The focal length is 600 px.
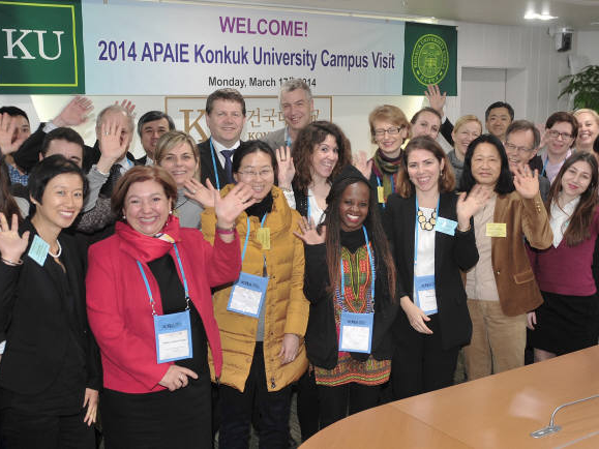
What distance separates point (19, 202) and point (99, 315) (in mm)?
848

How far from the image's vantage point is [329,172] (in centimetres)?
318

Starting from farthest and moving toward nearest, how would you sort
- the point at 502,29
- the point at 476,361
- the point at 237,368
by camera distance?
1. the point at 502,29
2. the point at 476,361
3. the point at 237,368

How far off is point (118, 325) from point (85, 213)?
75 centimetres

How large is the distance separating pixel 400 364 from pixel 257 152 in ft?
3.99

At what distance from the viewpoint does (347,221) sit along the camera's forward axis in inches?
107

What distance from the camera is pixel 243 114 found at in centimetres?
362

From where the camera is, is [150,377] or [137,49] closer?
[150,377]

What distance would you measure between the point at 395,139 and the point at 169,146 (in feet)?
4.65

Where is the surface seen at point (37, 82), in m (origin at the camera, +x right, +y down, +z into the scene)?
(-2.02, -1.10, 4.70)

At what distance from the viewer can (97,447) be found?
3.06 meters

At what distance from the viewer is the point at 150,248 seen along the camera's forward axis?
2226 millimetres

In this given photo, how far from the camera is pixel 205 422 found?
238 centimetres

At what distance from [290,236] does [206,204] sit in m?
0.40

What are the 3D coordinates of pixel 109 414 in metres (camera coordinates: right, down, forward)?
(-0.72, 0.72, 2.30)

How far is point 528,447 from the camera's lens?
195cm

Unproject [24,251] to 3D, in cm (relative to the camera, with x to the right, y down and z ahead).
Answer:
(-98, 10, 216)

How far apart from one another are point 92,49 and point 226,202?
3.14 metres

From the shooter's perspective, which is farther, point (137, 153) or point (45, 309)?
point (137, 153)

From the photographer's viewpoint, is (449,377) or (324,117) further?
(324,117)

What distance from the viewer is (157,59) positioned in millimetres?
5210

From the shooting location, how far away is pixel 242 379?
2584mm

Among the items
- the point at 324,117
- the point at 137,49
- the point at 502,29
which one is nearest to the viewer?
the point at 137,49
